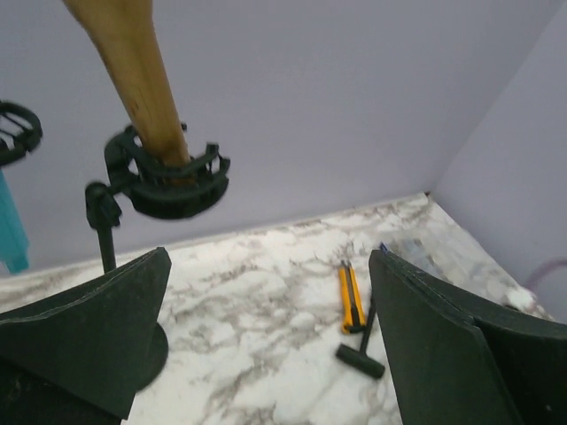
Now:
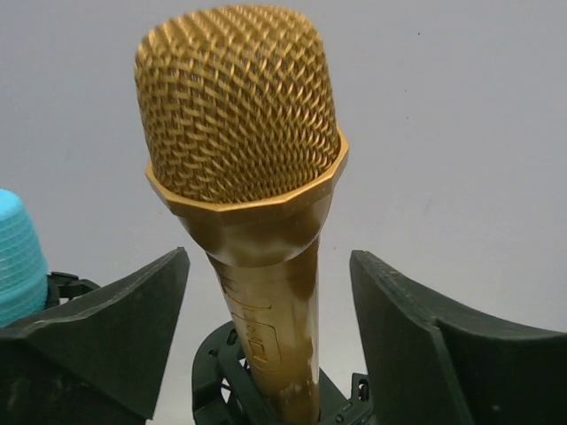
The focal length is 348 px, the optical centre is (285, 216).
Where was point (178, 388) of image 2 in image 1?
hidden
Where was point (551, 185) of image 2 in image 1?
[378, 38]
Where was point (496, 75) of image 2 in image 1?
out of view
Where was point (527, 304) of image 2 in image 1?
[373, 140]
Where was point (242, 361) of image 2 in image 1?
[135, 142]
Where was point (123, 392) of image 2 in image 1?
on the gripper
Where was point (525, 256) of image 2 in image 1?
[366, 99]
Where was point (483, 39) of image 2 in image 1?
out of view
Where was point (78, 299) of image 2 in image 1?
on the gripper
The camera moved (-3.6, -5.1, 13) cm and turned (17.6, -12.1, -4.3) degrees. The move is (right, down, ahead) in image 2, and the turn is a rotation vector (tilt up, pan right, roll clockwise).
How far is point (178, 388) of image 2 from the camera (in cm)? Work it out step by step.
Match in image 1: hidden, so can't triangulate
Depth ~ 38.5 cm
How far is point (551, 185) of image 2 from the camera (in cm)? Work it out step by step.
Match in image 1: (378, 38)
Lens distortion: small
Without the rotation = (378, 38) rotated by (-17.6, 12.1, 4.3) degrees = (458, 159)
Parallax in x = 458 - 551 = -93 px
Pixels from centre = 458 - 285 = 173 px
Depth = (focal length * move right - pixels from centre * move ahead) / parallax = (348 * (-3.6) - 173 * 13) / (-93) = (-1252.8 - 2249) / (-93) = -3501.8 / (-93) = 37.7 cm
